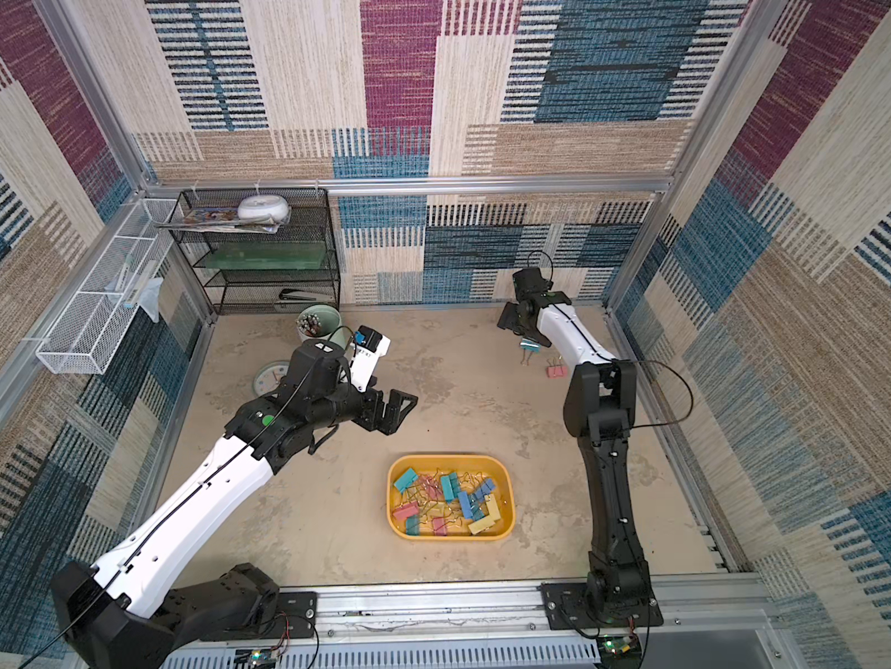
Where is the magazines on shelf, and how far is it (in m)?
(196, 218), 0.927 m
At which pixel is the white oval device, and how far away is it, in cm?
(258, 208), 90.5 cm
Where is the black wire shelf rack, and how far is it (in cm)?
(254, 250), 101.1 cm
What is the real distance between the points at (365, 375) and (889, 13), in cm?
84.6
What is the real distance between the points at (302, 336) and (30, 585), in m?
0.616
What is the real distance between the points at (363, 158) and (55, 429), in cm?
77.5
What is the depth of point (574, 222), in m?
1.069
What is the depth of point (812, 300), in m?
0.666
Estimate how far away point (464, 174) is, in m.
0.959
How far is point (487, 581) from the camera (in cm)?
79.0
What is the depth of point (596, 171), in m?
0.959
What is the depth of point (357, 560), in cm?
81.3
